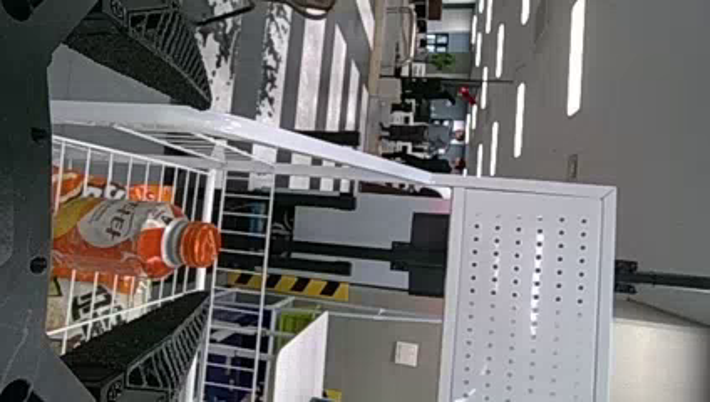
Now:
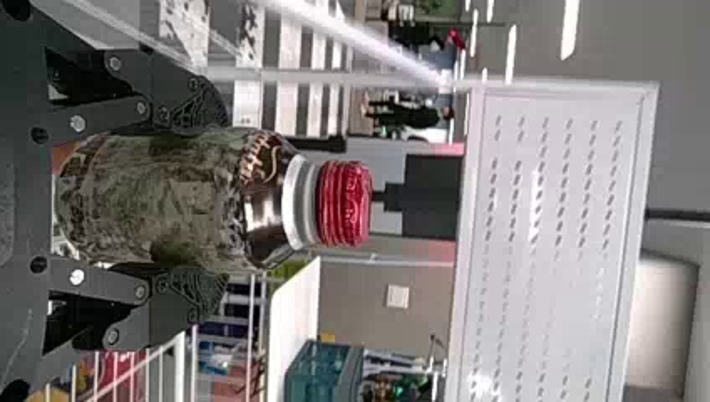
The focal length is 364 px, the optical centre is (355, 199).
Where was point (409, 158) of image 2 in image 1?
[416, 217]
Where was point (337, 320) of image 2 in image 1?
[344, 377]
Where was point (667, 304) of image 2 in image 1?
[691, 372]
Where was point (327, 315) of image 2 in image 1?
[334, 371]
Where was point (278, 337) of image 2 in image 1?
[283, 393]
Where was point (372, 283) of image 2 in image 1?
[380, 339]
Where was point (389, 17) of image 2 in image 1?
[402, 74]
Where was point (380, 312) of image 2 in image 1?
[389, 369]
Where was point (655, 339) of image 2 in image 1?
out of view
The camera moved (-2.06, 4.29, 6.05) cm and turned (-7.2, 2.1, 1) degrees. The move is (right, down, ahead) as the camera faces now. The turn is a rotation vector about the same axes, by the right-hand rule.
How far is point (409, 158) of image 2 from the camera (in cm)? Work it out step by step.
Match in image 1: (416, 217)
Lens distortion: small
Corrected for the turn = (416, 217) rotated by (7.2, -2.1, -1) degrees = (402, 170)
Shift in y = 170 - 158 = 12 px
Pixels from centre = 170 - 199 = -29 px
Depth = (focal length * move down - pixels from centre * move ahead) / shift = (364 * 4.29 - (-29) * 6.05) / 12 = (1561.56 - (-175.45)) / 12 = 1737.01 / 12 = 144.8 cm
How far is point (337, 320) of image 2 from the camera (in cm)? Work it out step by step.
Match in image 1: (344, 377)
Lens distortion: small
Corrected for the turn = (344, 377) rotated by (7.2, -2.1, -1) degrees = (334, 324)
Shift in y = 324 - 320 = 4 px, too small to triangulate
Estimated depth ≈ 219.2 cm
